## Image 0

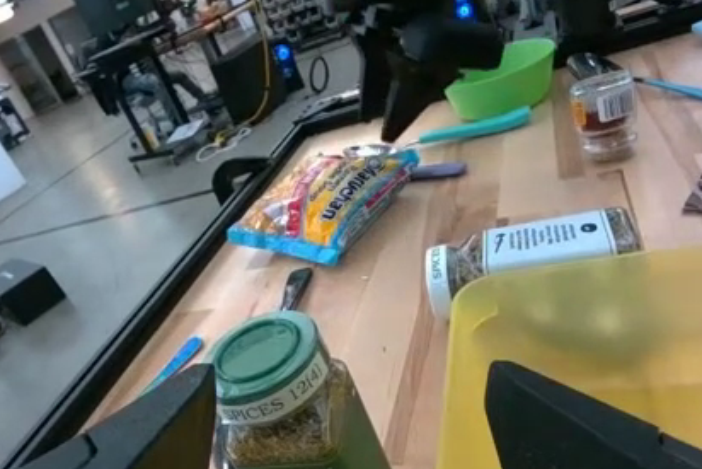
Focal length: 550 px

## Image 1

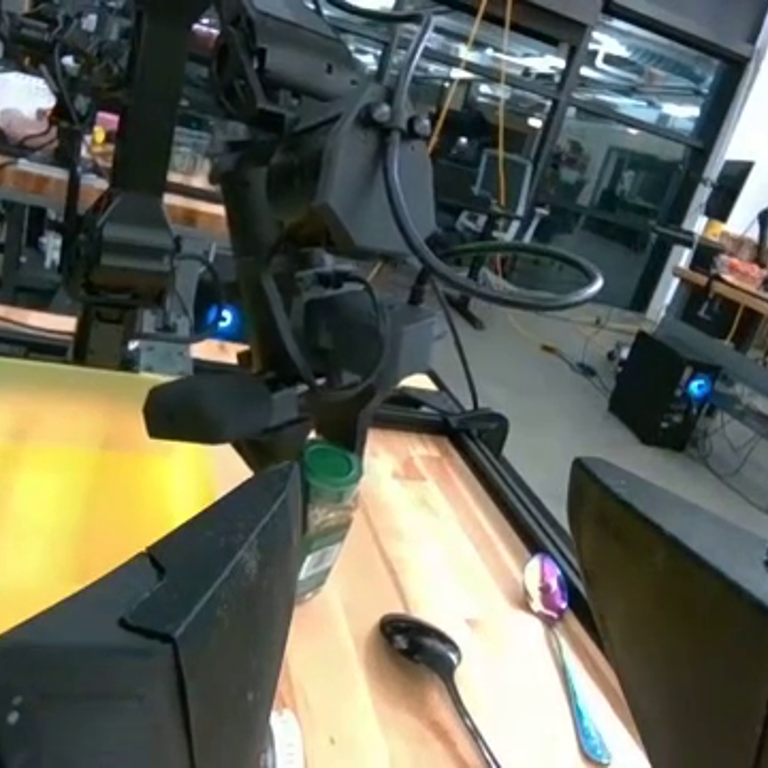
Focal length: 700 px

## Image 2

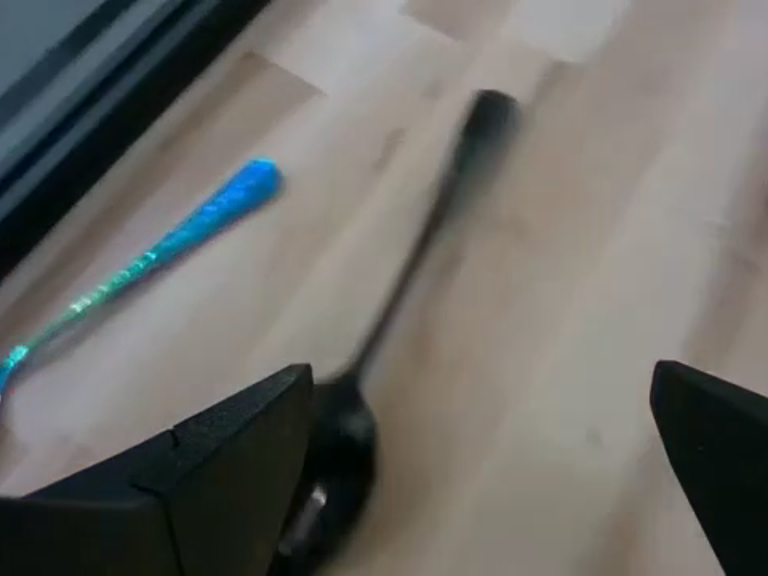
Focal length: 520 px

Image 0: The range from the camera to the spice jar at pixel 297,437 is 193 millimetres.
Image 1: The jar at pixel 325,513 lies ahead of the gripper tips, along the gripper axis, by 265 millimetres.
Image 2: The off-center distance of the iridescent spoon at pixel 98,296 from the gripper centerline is 134 millimetres to the left.
